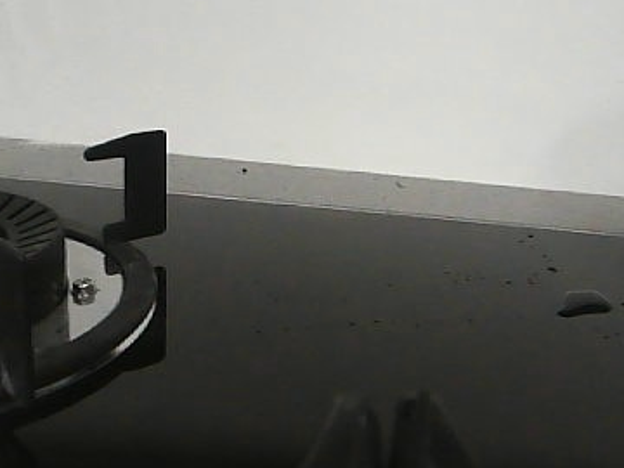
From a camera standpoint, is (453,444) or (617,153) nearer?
(453,444)

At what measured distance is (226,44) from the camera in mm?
557

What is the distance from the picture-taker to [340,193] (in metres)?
0.54

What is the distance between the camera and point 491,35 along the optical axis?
53.6 cm

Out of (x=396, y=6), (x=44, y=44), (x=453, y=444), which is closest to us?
(x=453, y=444)

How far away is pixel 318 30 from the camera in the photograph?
1.795 feet

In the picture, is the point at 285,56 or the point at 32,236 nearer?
the point at 32,236

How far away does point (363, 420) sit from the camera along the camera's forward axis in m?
0.11

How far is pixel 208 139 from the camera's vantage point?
58.3 centimetres

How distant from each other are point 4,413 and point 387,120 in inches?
13.15

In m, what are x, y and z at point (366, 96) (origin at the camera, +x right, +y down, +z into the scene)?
(0.036, -0.091, 0.560)

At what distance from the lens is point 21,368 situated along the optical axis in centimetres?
29.6

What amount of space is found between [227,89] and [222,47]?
0.03 meters

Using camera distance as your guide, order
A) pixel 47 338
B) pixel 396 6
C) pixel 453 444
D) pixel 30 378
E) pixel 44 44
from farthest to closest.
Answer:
pixel 44 44 → pixel 396 6 → pixel 47 338 → pixel 30 378 → pixel 453 444

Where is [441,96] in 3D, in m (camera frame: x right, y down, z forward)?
(0.085, -0.091, 0.554)

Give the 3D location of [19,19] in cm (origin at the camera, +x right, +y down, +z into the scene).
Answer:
(-18.6, -13.7, 56.8)

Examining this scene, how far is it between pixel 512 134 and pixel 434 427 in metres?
0.48

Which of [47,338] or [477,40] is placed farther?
[477,40]

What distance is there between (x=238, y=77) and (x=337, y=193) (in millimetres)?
104

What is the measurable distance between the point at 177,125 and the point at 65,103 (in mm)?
75

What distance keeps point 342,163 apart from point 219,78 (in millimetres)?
98

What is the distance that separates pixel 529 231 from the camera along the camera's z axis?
0.48 metres

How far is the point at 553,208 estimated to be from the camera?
0.53 metres
